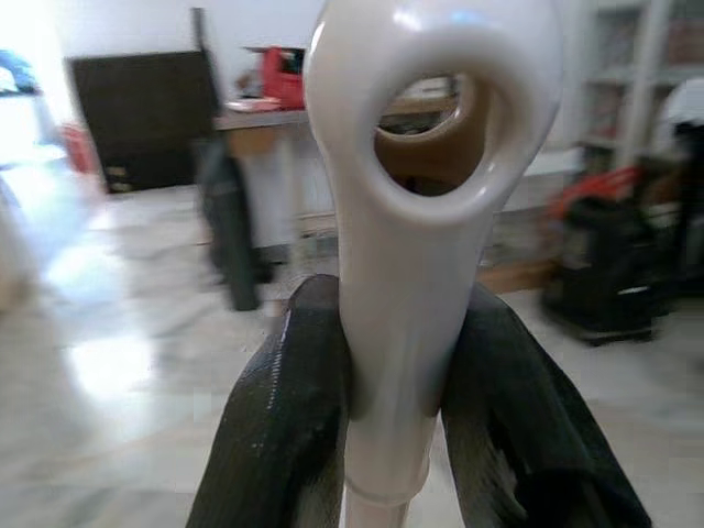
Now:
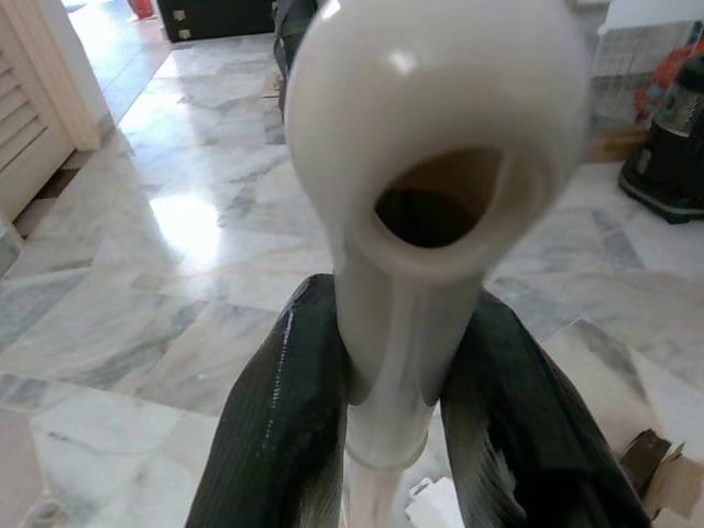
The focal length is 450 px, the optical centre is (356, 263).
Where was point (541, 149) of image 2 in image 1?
moved
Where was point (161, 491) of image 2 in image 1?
out of view
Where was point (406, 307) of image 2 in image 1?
moved
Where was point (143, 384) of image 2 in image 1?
out of view
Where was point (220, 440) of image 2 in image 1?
on the gripper
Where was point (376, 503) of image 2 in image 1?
out of view
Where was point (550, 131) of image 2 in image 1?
moved
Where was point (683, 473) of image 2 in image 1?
out of view
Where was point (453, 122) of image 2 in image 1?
moved
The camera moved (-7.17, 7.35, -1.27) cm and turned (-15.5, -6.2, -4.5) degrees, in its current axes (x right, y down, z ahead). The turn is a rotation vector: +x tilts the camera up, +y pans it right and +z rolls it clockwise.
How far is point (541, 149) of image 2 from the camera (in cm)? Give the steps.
Same point in image 1: it moved, so can't triangulate
Depth by eye ≈ 6.9 cm
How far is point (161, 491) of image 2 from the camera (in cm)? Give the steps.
Same point in image 1: out of view, so can't triangulate
Depth by eye ≈ 85.9 cm
